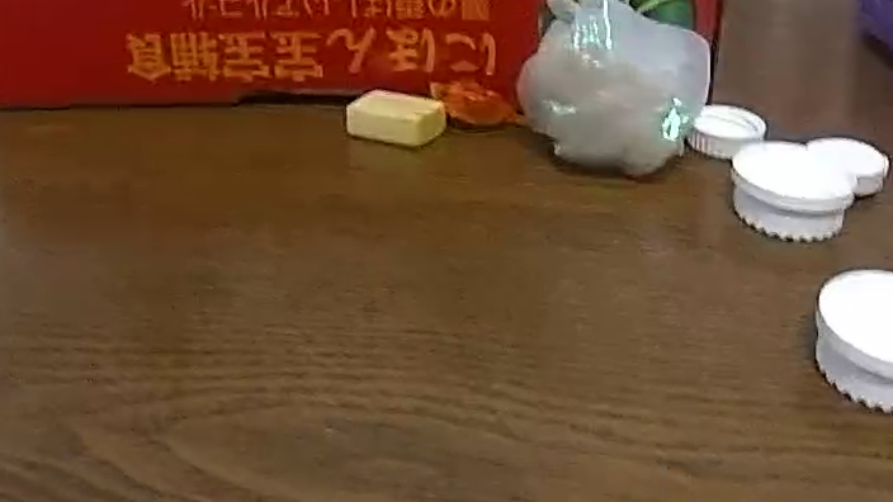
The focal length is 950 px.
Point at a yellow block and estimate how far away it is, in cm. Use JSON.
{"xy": [390, 117], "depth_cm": 33.2}
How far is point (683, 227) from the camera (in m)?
0.282
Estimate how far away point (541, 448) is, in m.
0.201
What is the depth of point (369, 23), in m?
0.342
